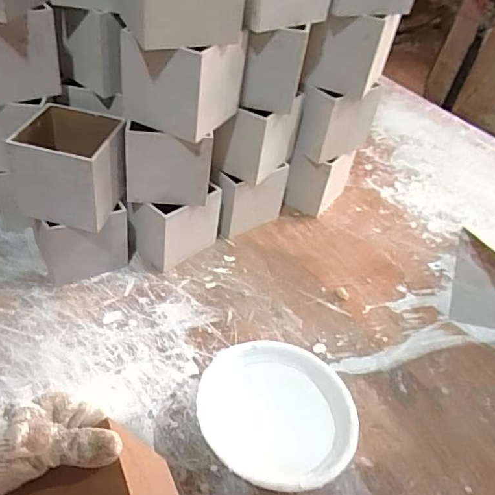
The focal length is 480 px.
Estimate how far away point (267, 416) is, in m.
0.515
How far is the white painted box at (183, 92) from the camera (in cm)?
59.4
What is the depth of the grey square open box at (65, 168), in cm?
62.3
